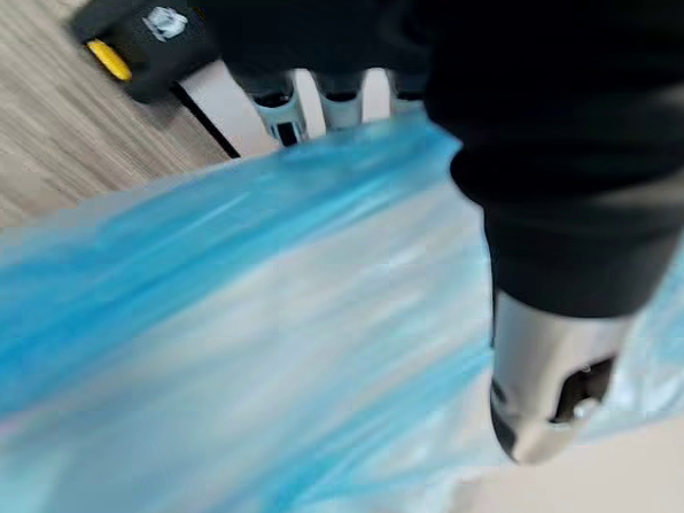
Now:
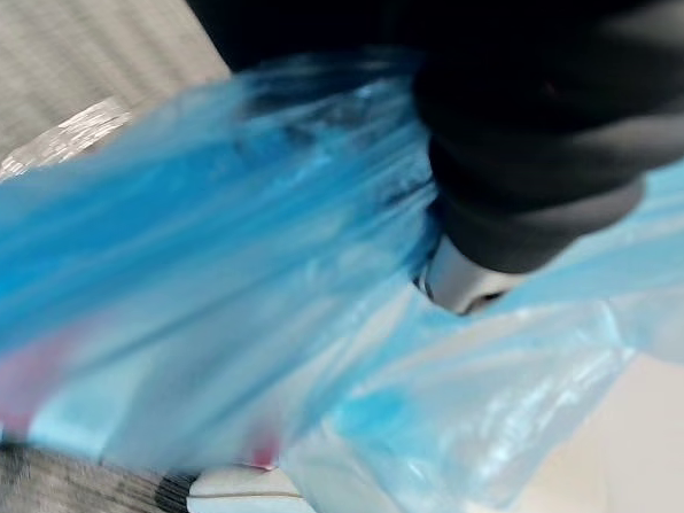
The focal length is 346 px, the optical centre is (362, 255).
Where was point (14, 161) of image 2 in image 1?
out of view
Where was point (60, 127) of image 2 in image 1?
out of view
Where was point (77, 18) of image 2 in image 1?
out of view
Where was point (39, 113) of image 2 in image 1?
out of view
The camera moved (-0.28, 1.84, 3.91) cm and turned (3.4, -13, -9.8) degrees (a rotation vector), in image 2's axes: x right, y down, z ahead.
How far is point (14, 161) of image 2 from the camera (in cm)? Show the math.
Match in image 1: out of view, so can't triangulate
Depth ≈ 56.7 cm
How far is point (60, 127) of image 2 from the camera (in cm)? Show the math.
Match in image 1: out of view, so can't triangulate
Depth ≈ 64.4 cm
